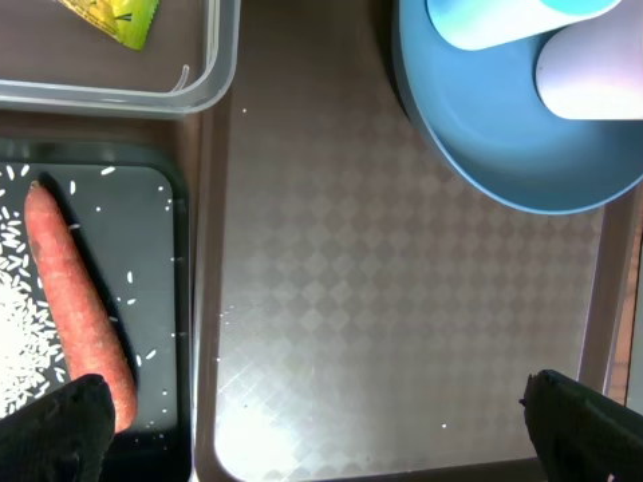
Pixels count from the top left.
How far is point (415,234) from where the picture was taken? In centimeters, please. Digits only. 27.9
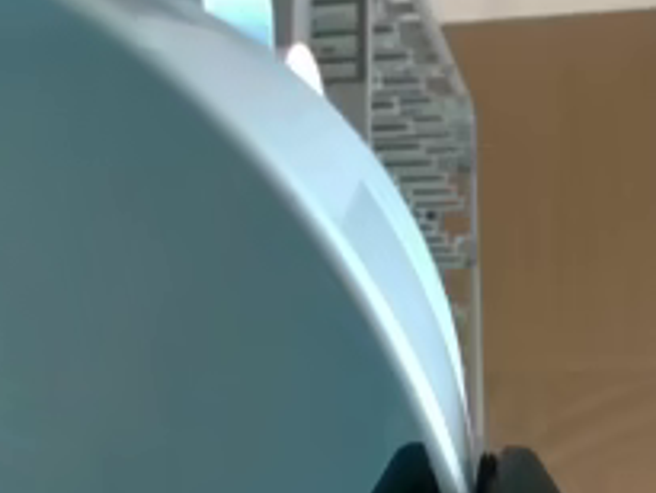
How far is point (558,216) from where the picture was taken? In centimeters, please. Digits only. 117.3
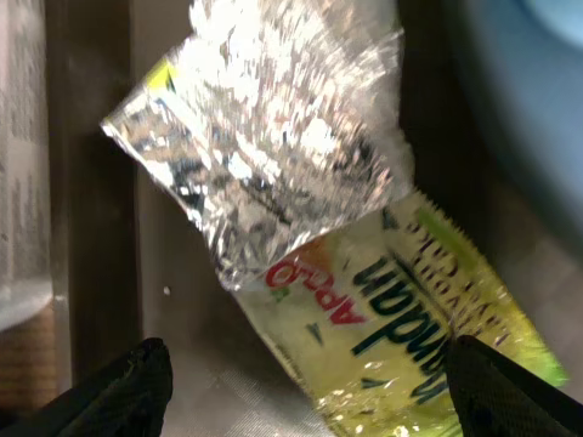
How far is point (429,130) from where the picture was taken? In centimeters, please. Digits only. 10.5
